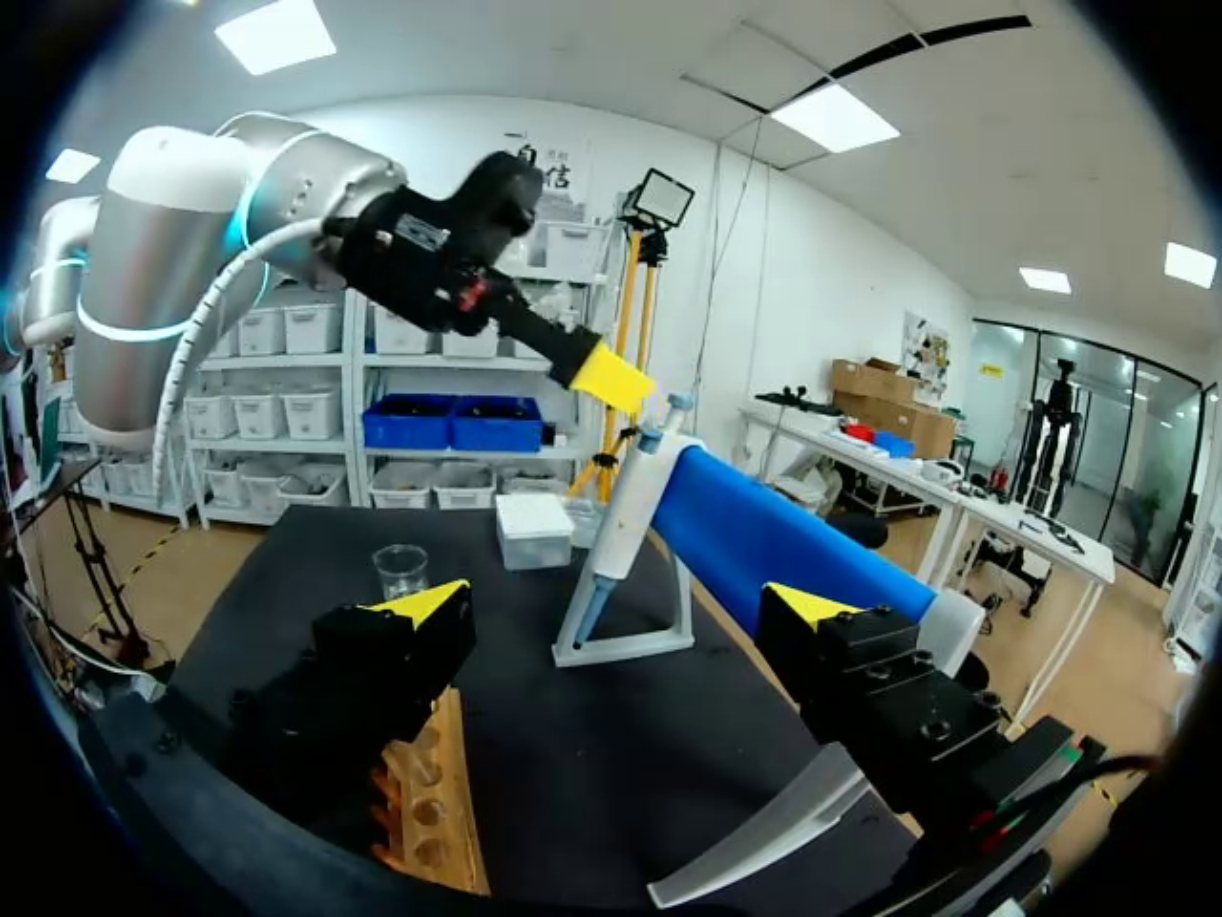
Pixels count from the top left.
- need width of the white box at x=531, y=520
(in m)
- approximately 0.11 m
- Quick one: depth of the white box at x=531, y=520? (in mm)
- approximately 583 mm
